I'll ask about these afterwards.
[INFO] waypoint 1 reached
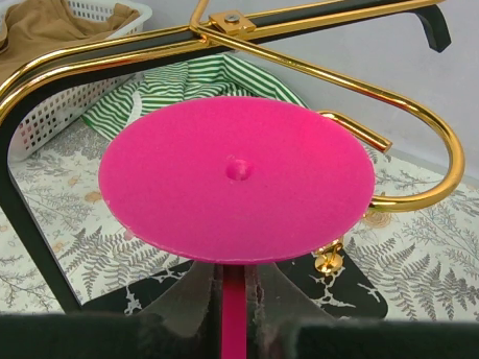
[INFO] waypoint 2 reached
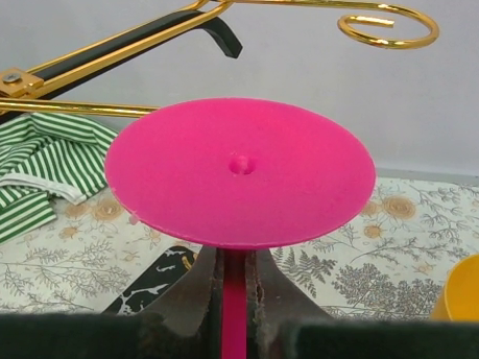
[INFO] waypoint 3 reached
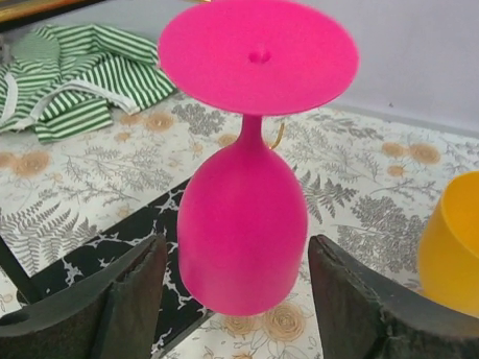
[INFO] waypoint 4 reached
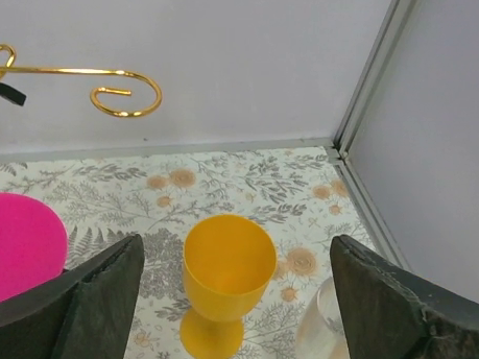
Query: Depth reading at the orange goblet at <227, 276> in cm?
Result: Around 42.0cm.
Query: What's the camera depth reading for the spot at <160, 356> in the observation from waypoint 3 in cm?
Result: Around 34.4cm.
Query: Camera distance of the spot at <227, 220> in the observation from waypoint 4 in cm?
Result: Around 38.3cm.
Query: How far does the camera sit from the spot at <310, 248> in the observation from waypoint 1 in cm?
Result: Around 9.2cm.
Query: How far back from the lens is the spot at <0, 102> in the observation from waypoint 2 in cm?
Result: Around 15.6cm.
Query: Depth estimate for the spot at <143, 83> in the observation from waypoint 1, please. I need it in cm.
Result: Around 64.9cm.
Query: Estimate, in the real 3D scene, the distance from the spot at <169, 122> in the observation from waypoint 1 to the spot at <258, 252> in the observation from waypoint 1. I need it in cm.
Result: Around 5.6cm.
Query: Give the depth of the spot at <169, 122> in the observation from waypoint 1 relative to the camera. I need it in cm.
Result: Around 12.7cm.
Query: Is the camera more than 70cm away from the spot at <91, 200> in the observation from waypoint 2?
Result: No.
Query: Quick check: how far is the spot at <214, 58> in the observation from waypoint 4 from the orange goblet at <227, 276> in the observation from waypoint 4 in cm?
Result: Around 32.9cm.
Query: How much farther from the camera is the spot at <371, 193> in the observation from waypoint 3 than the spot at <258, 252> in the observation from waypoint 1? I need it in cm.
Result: 39.2cm.
